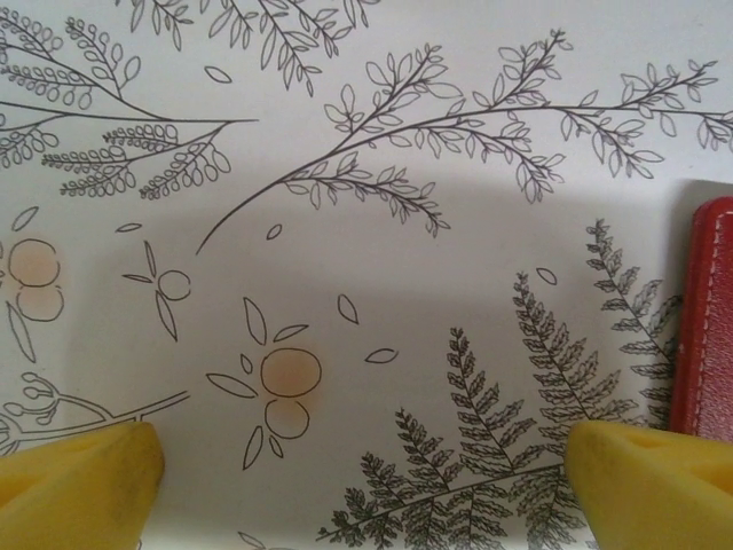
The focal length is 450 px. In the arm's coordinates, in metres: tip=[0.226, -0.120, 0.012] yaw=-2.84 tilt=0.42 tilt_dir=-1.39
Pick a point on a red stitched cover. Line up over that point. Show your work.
Red stitched cover: pixel (703, 378)
Where the gripper would land: (378, 434)
Error right in the picture: about 0.068 m
Error up in the picture: about 0.011 m
Picture right, in the arm's axes = (cos(yaw), sin(yaw)) = (cos(-2.84), sin(-2.84)) = (-0.955, -0.297)
Picture up, in the arm's axes = (-sin(yaw), cos(yaw)) = (0.297, -0.955)
Move = error right * picture right + error up * picture up = 0.068 * (-0.955, -0.297) + 0.011 * (0.297, -0.955) = (-0.062, -0.031) m
New position = tip + move = (0.226, -0.120) + (-0.062, -0.031) = (0.164, -0.151) m
Distance to move = sqrt((-0.062)^2 + (-0.031)^2) = 0.069 m
Already lined up (within 0.02 m)? 0.069 >= 0.02, so no
